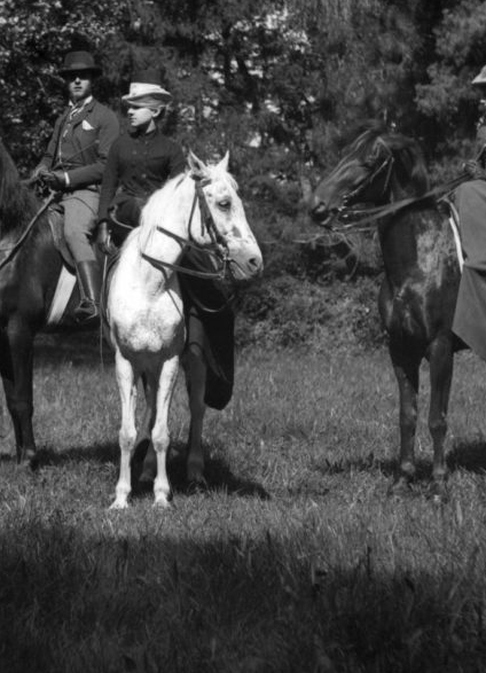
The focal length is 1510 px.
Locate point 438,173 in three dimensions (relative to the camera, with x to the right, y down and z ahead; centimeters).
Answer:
(367, -306, 2842)

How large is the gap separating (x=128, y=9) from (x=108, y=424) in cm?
1976

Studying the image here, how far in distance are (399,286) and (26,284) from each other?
3.08 meters

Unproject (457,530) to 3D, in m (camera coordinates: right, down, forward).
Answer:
(1.22, 1.10, 8.73)

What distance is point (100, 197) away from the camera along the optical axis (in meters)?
11.2

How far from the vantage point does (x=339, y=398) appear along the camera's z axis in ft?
54.4

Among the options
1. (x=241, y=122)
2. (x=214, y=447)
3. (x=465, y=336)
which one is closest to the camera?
(x=465, y=336)

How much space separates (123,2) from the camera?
2860cm

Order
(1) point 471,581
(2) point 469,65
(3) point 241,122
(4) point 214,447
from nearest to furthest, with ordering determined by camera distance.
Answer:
1. (1) point 471,581
2. (4) point 214,447
3. (2) point 469,65
4. (3) point 241,122

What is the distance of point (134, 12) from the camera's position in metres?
33.6

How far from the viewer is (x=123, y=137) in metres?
11.2

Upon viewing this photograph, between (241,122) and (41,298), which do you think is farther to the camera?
(241,122)

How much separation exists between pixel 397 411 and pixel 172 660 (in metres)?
9.66

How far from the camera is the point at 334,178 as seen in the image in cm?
1112

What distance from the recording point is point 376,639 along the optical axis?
6478 mm

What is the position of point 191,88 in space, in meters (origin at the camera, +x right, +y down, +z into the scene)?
(-1.13, -5.52, 33.52)

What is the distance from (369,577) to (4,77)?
69.7ft

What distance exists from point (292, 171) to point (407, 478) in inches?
882

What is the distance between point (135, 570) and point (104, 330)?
4.07m

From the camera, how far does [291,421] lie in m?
14.6

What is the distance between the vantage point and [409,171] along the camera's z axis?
11485mm

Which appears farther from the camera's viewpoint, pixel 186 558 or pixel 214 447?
pixel 214 447
